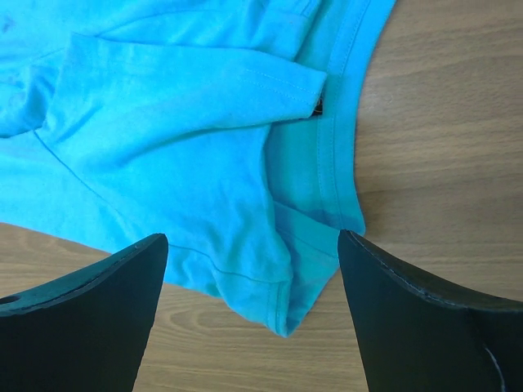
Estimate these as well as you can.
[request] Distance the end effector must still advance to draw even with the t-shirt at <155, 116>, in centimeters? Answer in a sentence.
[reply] The t-shirt lies ahead of the gripper tips, along the gripper axis, by 9.2cm.
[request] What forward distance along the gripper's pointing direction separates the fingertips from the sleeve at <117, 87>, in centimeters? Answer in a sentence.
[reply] The fingertips would draw even with the sleeve at <117, 87> after a forward move of 11.0cm.
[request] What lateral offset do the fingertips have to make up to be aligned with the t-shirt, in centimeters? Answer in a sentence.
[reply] The lateral offset of the t-shirt from the gripper fingertips is 6.3cm to the left.
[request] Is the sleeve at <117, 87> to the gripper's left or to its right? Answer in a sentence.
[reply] To line up with the sleeve at <117, 87>, the gripper must shift left.
